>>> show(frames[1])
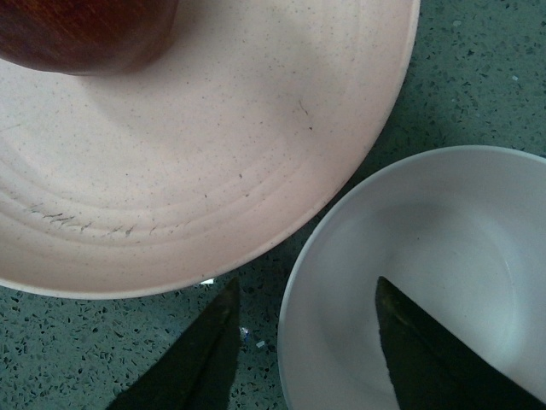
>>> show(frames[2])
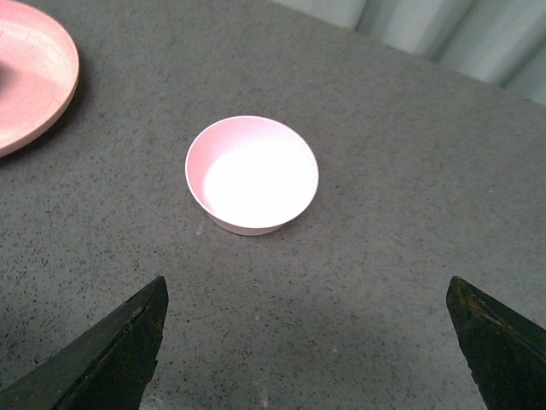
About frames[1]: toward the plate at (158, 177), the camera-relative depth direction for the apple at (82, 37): farther
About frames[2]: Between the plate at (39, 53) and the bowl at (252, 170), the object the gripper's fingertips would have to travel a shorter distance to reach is the bowl.
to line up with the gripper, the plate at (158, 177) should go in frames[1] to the right.
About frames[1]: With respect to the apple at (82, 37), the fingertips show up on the right side of the frame.
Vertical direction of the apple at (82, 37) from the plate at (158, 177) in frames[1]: up
